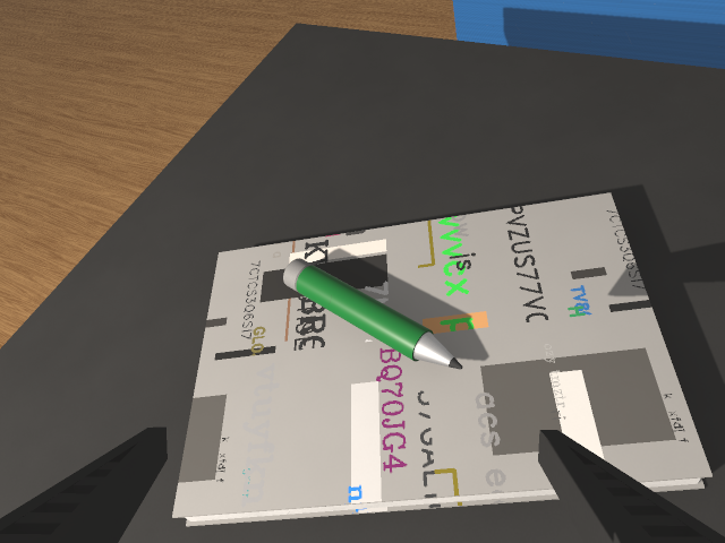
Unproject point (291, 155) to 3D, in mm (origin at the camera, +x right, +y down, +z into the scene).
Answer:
(-43, -71, 373)

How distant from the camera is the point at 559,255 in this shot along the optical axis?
27.0cm

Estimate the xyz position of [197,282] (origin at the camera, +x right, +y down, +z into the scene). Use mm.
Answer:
(-88, 6, 326)

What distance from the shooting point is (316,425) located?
246 millimetres

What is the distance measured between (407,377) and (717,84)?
0.241 m

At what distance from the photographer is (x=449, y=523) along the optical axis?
0.226 m

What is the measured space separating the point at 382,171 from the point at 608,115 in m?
0.128

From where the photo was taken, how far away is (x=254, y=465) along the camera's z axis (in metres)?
0.242

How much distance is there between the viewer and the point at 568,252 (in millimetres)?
270

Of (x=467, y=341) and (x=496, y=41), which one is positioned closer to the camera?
(x=467, y=341)

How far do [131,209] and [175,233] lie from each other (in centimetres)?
4.3

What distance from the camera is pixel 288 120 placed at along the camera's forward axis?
395mm

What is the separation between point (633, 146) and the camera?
317 mm

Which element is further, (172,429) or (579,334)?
(172,429)

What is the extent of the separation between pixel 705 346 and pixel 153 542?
236 mm

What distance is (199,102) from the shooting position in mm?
2026
